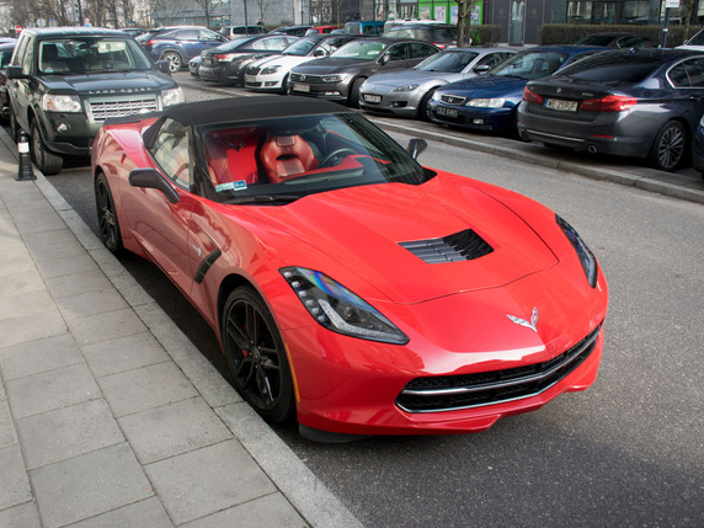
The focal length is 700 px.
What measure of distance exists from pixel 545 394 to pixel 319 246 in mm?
1238

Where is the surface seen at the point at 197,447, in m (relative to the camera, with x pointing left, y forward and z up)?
(0.69, 3.14, -0.82)

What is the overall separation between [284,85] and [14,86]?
30.4 ft

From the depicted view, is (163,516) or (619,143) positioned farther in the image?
(619,143)

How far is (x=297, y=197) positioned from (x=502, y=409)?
65.8 inches

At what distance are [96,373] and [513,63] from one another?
11.2m

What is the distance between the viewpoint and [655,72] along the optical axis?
9.49 meters

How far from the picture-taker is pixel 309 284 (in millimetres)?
3124

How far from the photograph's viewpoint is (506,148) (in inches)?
439

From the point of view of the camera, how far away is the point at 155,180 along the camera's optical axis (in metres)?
4.27

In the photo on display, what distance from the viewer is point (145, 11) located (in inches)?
3043

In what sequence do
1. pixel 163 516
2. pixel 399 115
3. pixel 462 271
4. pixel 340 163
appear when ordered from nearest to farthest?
pixel 163 516, pixel 462 271, pixel 340 163, pixel 399 115

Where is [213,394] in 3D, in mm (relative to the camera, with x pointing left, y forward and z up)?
(706, 3577, -665)

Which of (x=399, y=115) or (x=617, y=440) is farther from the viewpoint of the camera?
(x=399, y=115)

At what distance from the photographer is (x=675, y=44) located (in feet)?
100

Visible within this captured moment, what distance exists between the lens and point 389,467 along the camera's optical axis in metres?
3.15

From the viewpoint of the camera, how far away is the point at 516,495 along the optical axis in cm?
296

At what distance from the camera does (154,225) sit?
4692 mm

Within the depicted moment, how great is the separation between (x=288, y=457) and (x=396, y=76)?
494 inches

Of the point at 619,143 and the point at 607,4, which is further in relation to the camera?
the point at 607,4

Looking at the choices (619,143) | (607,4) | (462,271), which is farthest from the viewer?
(607,4)

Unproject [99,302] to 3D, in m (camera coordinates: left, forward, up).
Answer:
(1.76, 4.89, -0.27)

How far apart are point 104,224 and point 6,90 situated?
311 inches
